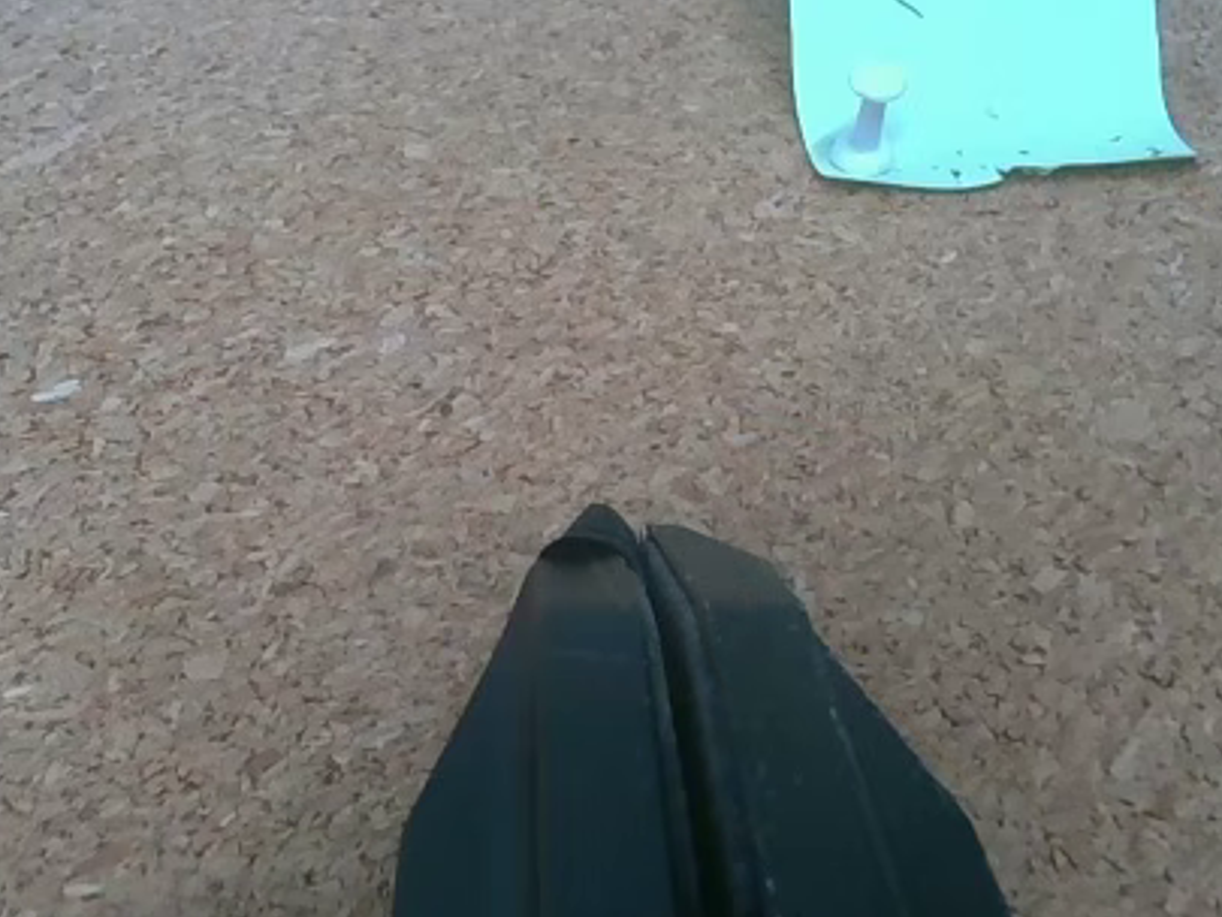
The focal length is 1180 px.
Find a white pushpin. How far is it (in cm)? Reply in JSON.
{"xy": [879, 88], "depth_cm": 14.3}
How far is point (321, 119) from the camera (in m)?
0.147
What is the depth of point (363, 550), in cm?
10.6
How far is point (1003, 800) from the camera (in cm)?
9.3
